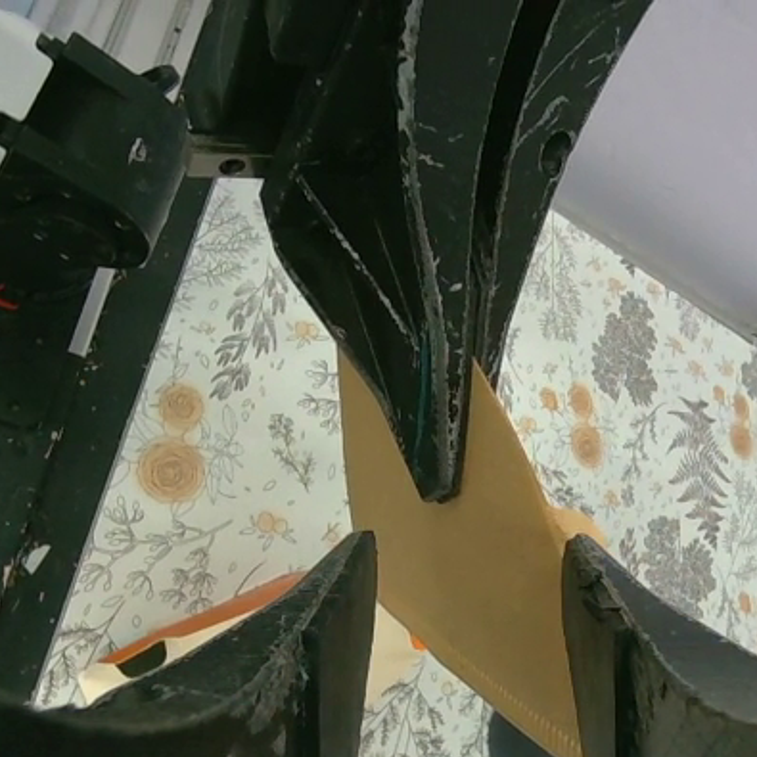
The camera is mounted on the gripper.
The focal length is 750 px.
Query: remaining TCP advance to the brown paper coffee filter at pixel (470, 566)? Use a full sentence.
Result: The forward distance from the fingertips along the approach axis to the brown paper coffee filter at pixel (470, 566) is 1.6 cm.
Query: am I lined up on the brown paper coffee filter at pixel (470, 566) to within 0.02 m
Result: No.
